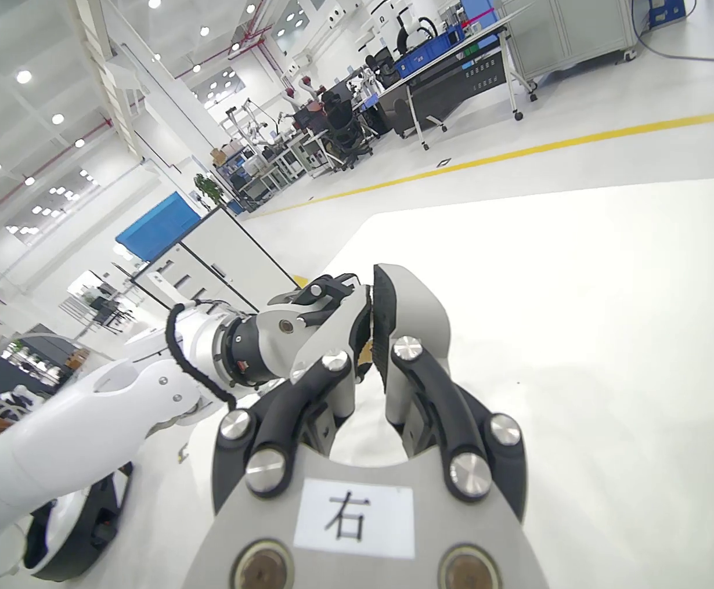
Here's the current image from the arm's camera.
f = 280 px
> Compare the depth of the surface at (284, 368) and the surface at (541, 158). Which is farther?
surface at (541, 158)
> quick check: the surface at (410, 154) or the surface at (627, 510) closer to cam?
surface at (627, 510)
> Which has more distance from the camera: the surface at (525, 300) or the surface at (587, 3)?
surface at (587, 3)
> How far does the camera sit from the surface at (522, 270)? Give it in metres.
0.315
